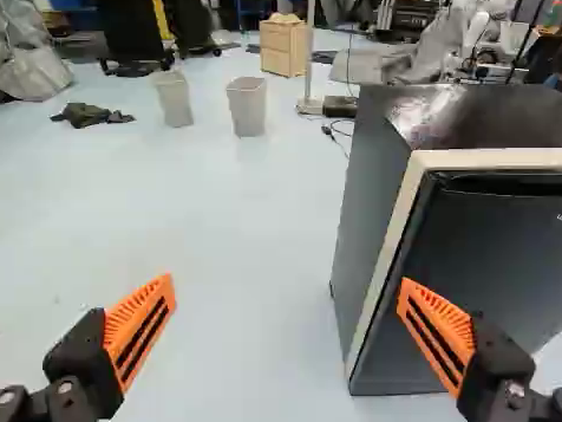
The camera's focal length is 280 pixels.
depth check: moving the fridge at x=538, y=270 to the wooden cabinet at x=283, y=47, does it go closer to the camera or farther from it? farther
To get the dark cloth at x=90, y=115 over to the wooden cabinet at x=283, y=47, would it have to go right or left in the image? right
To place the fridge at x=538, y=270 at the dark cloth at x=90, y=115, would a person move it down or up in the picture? up
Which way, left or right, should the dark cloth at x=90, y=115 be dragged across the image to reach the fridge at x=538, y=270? right
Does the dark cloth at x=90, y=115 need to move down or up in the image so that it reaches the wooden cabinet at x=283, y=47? up
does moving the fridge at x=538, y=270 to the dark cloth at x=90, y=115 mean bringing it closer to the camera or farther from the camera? farther
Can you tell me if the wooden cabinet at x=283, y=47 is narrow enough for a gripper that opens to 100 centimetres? yep
